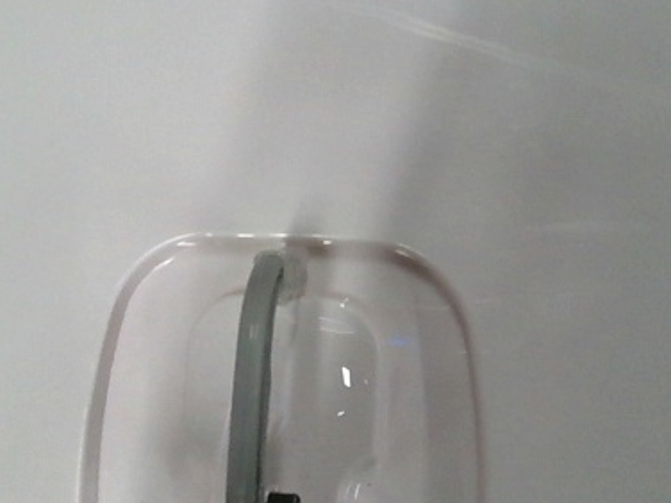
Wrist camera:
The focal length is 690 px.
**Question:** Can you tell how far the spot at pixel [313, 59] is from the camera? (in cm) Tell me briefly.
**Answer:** The camera is 18.6 cm from the spot at pixel [313, 59].

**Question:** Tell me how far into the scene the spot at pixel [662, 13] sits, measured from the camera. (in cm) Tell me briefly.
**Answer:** Looks like 17.7 cm.

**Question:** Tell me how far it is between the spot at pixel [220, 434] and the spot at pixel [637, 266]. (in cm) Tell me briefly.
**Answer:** That's roughly 11.6 cm.

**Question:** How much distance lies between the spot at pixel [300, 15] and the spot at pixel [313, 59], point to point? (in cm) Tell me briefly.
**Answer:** 1.3 cm or so.

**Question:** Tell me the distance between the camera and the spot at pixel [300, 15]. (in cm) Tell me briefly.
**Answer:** That's 18.6 cm.

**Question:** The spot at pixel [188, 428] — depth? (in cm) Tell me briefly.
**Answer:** The spot at pixel [188, 428] sits about 18.8 cm away.

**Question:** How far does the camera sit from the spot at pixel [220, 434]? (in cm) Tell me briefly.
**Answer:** Around 18.7 cm.

